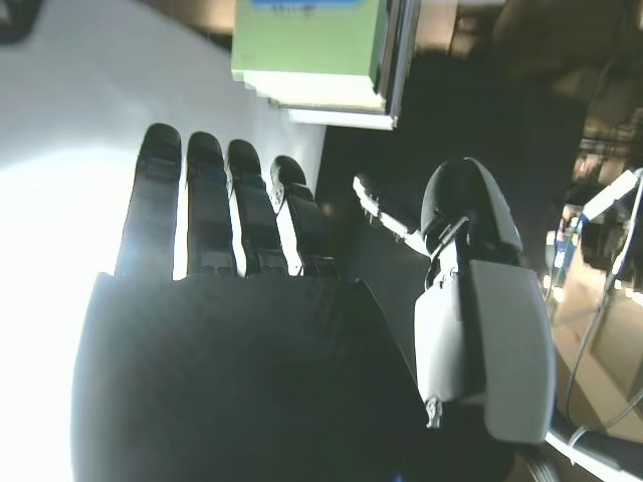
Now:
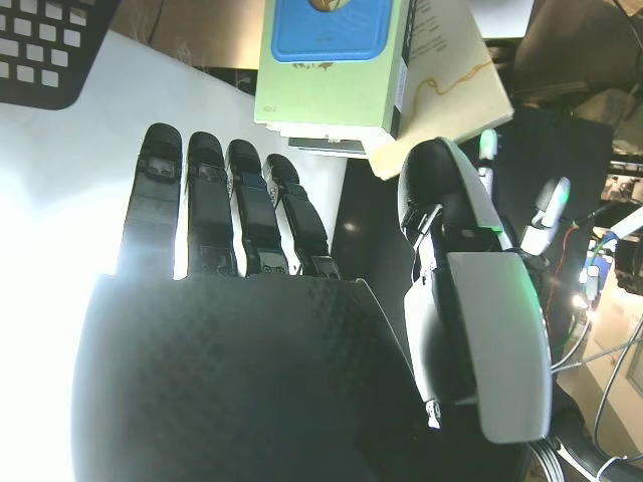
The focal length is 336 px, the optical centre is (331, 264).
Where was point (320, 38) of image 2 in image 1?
out of view
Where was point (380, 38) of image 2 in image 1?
out of view
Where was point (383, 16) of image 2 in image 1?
out of view
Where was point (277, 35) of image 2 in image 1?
out of view
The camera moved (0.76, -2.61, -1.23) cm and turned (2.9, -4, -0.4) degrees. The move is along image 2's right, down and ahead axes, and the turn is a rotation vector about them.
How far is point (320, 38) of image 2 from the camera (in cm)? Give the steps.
Same point in image 1: out of view, so can't triangulate
Estimated depth ≈ 36.8 cm
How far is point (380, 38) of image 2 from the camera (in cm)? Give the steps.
Same point in image 1: out of view, so can't triangulate
Estimated depth ≈ 34.7 cm
